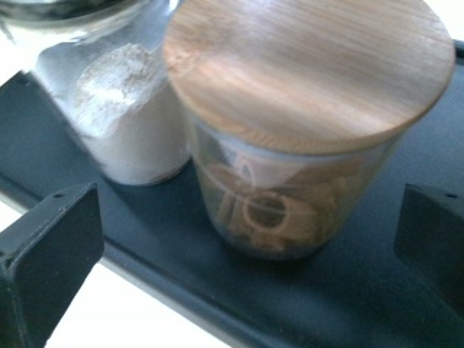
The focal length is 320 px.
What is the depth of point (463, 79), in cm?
18.1
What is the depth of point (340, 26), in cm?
7.6
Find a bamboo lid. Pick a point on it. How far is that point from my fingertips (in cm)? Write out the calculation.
Where the fingertips would meet: at (244, 198), depth ~ 11.2 cm
Bamboo lid: at (311, 76), depth ~ 6.8 cm
Forward = object depth - fingertip depth = 6.8 - 11.2 = -4.4 cm
Right of the fingertips ~ 1.1 cm
Down from the fingertips ~ -3.0 cm
Total distance = sqrt(forward**2 + right**2 + down**2) = sqrt((-4.4)**2 + 1.1**2 + (-3.0)**2) = 5.4 cm
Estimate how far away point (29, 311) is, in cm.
6.1
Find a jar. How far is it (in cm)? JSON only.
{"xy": [89, 42], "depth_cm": 9.0}
